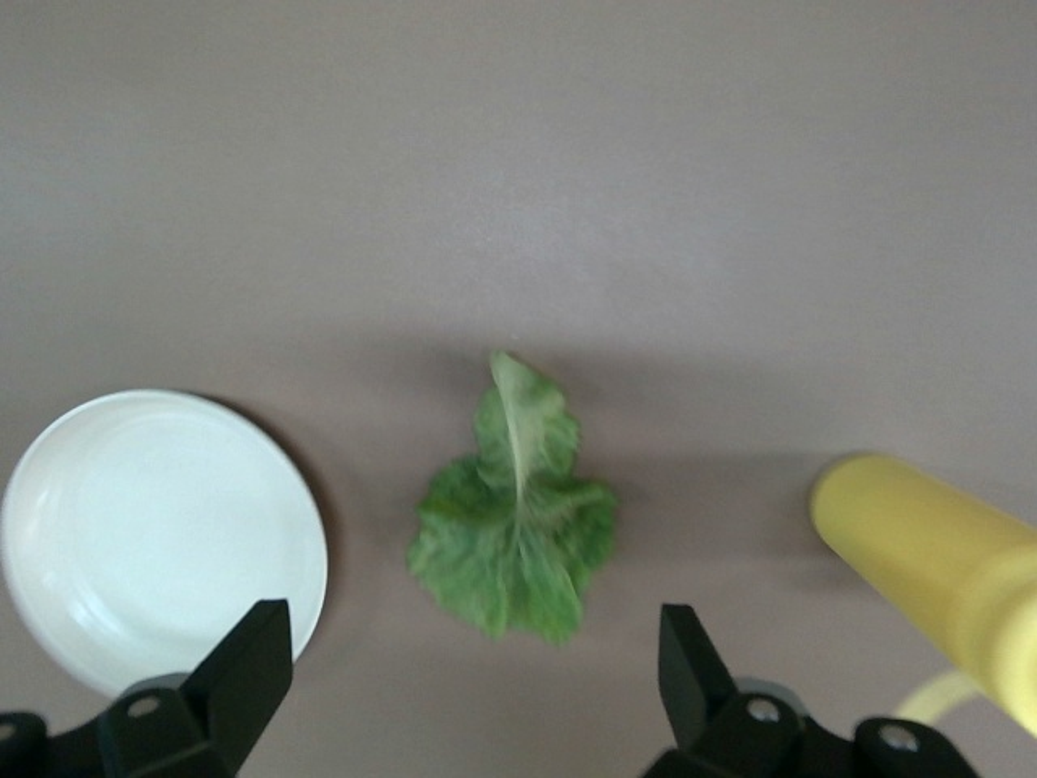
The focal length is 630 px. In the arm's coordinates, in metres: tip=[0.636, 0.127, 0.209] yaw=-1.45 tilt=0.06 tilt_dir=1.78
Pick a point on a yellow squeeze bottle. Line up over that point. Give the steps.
Yellow squeeze bottle: pixel (951, 559)
Where the gripper would land: (521, 457)
Gap right in the image ≈ 0.178 m
Gap up in the image ≈ -0.020 m
Image right, in the arm's axes = (cos(yaw), sin(yaw)) = (cos(-1.45), sin(-1.45)) = (0.121, -0.993)
Image up, in the arm's axes = (-sin(yaw), cos(yaw)) = (0.993, 0.121)
Move = gap right × image right + gap up × image up = 0.178 × (0.121, -0.993) + (-0.020) × (0.993, 0.121) = (0.002, -0.179) m
New position = tip + move = (0.636, 0.127) + (0.002, -0.179) = (0.638, -0.052) m
Distance to move = √(0.002² + (-0.179)²) = 0.179 m
Lined up already (within 0.02 m)? 0.179 ≥ 0.02, so no
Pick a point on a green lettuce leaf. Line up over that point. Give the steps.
Green lettuce leaf: pixel (512, 538)
Where the gripper would land: (521, 457)
Gap right in the image ≈ -0.006 m
Gap up in the image ≈ -0.049 m
Image right, in the arm's axes = (cos(yaw), sin(yaw)) = (cos(-1.45), sin(-1.45)) = (0.121, -0.993)
Image up, in the arm's axes = (-sin(yaw), cos(yaw)) = (0.993, 0.121)
Move = gap right × image right + gap up × image up = -0.006 × (0.121, -0.993) + (-0.049) × (0.993, 0.121) = (-0.049, 0.000) m
New position = tip + move = (0.636, 0.127) + (-0.049, 0.000) = (0.587, 0.127) m
Distance to move = √((-0.049)² + 0.000²) = 0.049 m
Lined up already (within 0.02 m)? 0.049 ≥ 0.02, so no
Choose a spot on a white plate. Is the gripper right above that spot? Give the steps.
White plate: pixel (156, 517)
Where the gripper would land: (521, 457)
Gap right in the image ≈ -0.228 m
Gap up in the image ≈ -0.041 m
Image right, in the arm's axes = (cos(yaw), sin(yaw)) = (cos(-1.45), sin(-1.45)) = (0.121, -0.993)
Image up, in the arm's axes = (-sin(yaw), cos(yaw)) = (0.993, 0.121)
Move = gap right × image right + gap up × image up = -0.228 × (0.121, -0.993) + (-0.041) × (0.993, 0.121) = (-0.068, 0.221) m
New position = tip + move = (0.636, 0.127) + (-0.068, 0.221) = (0.568, 0.348) m
Distance to move = √((-0.068)² + 0.221²) = 0.231 m
Lined up (within 0.02 m)? 0.231 ≥ 0.02, so no
